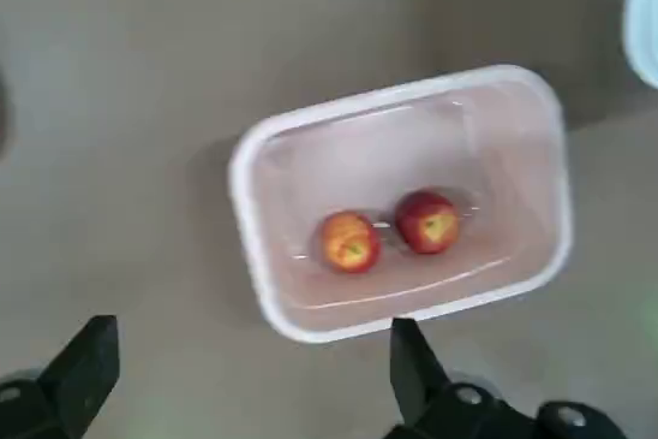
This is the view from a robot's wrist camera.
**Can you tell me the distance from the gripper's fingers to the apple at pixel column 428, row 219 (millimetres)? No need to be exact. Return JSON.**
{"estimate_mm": 417}

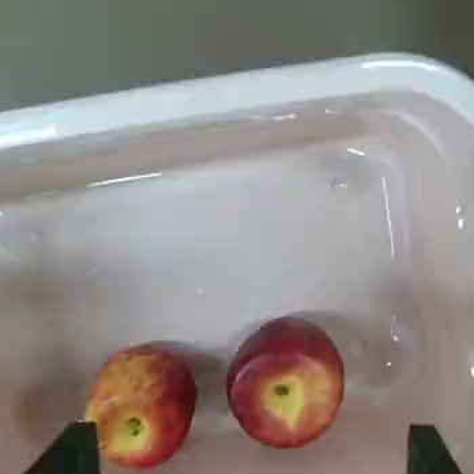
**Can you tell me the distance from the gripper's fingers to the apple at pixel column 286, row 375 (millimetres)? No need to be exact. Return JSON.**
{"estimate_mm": 149}

